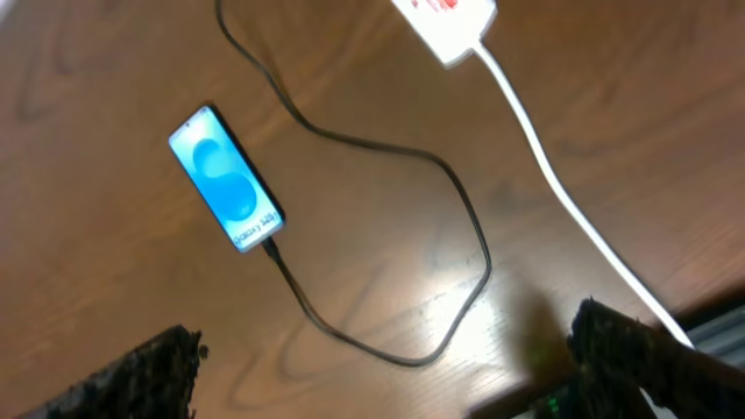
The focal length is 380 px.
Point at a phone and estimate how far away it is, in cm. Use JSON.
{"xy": [211, 155], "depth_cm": 42.0}
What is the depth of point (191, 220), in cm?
45.3
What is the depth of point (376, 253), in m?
0.407
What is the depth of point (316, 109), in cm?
39.5
